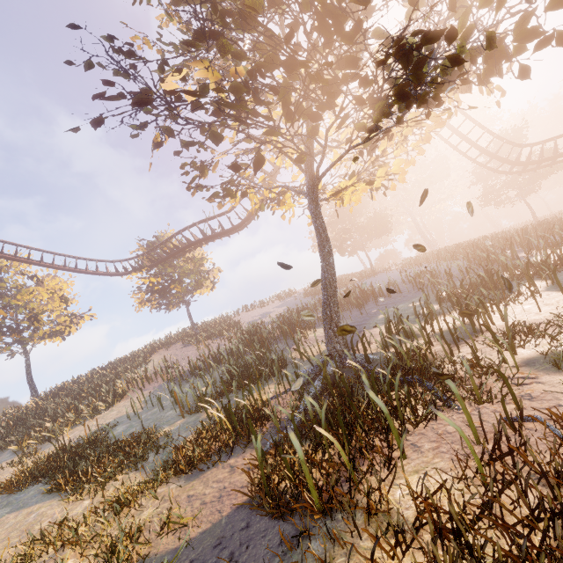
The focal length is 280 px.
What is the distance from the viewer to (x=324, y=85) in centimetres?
540

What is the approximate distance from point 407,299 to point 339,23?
1272 cm

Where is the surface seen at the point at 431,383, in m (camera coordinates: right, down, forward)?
(2.90, 1.98, 5.44)

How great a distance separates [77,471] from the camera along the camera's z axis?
26.3 ft

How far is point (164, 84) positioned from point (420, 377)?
323 inches

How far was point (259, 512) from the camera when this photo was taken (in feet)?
13.5

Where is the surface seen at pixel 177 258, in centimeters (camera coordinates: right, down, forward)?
(-992, -222, 2680)

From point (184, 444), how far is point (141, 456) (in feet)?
5.82

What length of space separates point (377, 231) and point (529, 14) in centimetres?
3303

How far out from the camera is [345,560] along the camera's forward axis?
287cm

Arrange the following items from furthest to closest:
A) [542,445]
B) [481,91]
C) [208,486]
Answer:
[481,91]
[208,486]
[542,445]

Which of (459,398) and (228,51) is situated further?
(228,51)

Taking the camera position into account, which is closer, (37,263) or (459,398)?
(459,398)

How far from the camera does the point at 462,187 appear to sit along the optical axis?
50.8 metres

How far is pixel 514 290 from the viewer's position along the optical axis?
33.6ft

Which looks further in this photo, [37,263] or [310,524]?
[37,263]

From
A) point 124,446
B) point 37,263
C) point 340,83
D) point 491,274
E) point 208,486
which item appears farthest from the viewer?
point 37,263

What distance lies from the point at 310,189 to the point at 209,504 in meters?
8.05

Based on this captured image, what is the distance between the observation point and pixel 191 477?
5.86m

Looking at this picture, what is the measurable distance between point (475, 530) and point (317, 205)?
7835mm

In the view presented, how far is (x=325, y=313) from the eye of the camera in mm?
8641

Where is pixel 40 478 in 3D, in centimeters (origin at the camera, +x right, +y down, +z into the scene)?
(-735, 603, 860)

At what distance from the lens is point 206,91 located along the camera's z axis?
6793 millimetres
